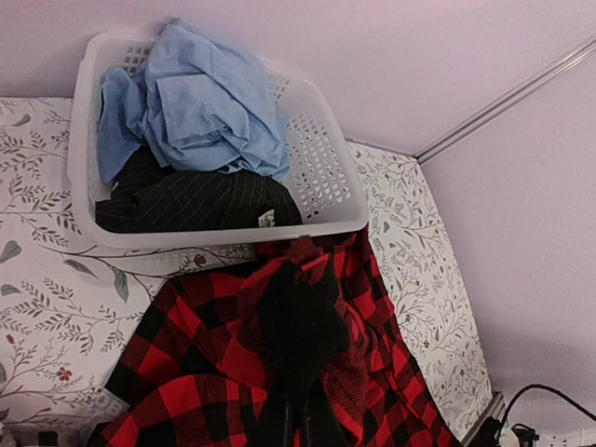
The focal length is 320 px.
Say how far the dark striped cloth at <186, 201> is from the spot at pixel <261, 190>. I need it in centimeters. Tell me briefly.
Around 9.9 centimeters, point to point.
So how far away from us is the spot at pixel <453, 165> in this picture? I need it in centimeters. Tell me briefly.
I'd say 81.3 centimeters.
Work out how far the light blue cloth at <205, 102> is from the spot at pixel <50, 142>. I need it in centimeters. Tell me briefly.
Around 20.2 centimeters, point to point.
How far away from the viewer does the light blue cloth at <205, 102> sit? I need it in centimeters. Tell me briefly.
Roughly 30.0 centimeters.
